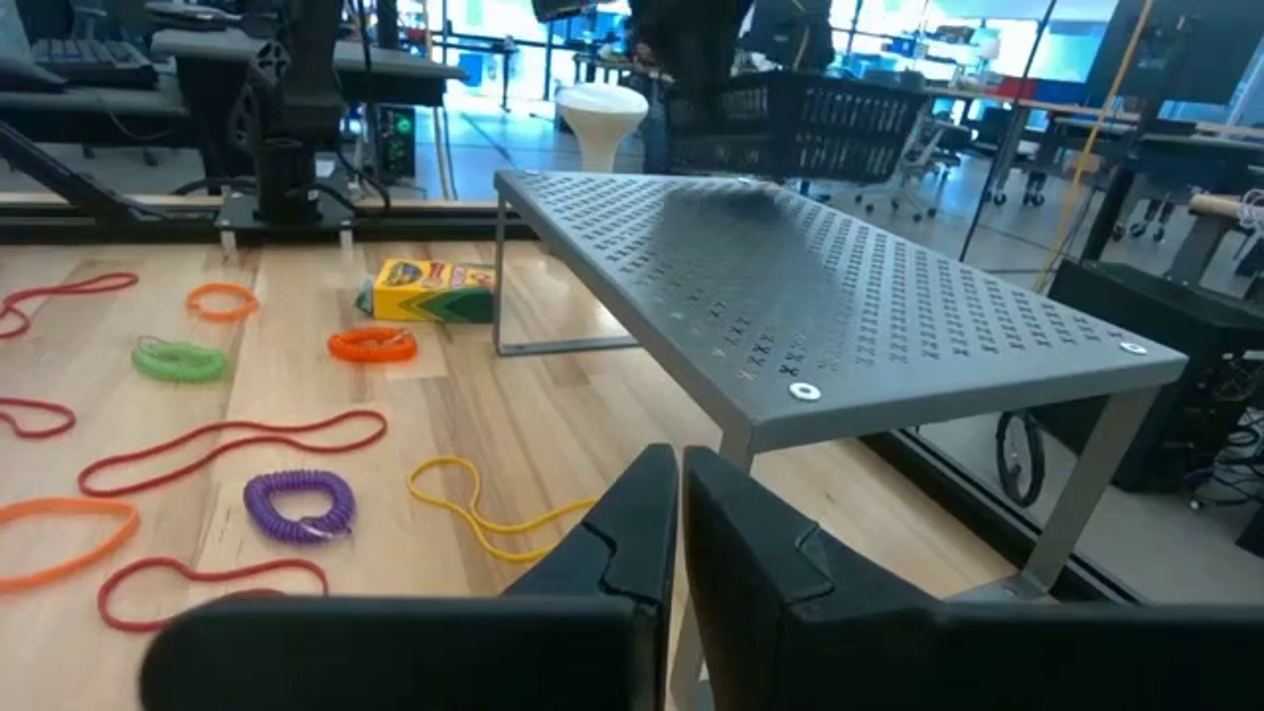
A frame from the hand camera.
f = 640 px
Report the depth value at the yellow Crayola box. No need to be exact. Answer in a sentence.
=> Along the camera's viewing axis, the yellow Crayola box is 517mm out.
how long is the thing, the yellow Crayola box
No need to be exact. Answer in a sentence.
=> The span of the yellow Crayola box along its longest direction is 93mm.
